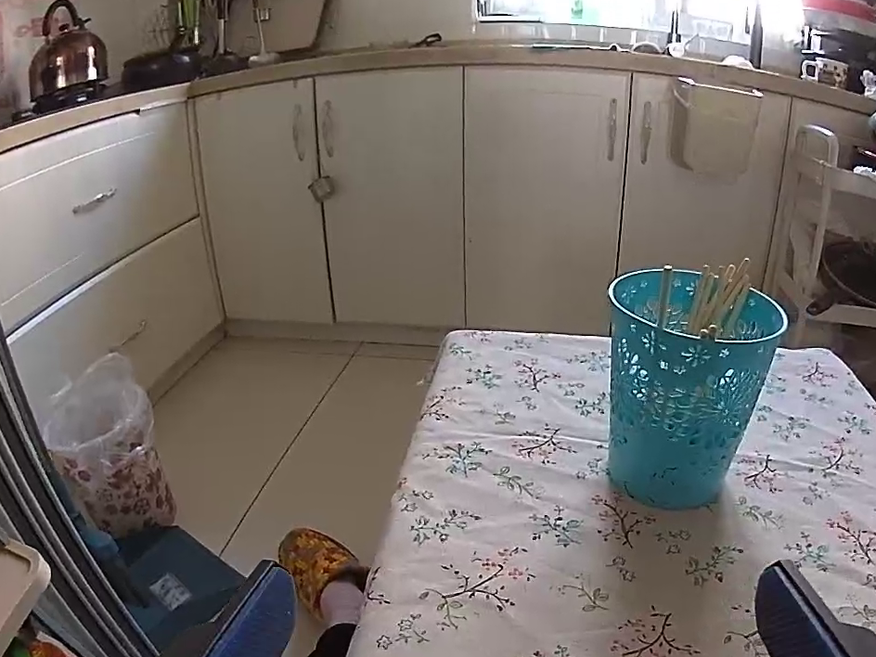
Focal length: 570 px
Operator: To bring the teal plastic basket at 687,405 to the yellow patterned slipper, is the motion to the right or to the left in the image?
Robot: Left
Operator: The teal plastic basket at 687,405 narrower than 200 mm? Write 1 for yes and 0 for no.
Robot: 1
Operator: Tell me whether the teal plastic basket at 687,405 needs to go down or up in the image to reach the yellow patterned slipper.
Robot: Down
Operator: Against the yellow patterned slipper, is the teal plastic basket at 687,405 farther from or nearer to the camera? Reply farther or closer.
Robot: Closer
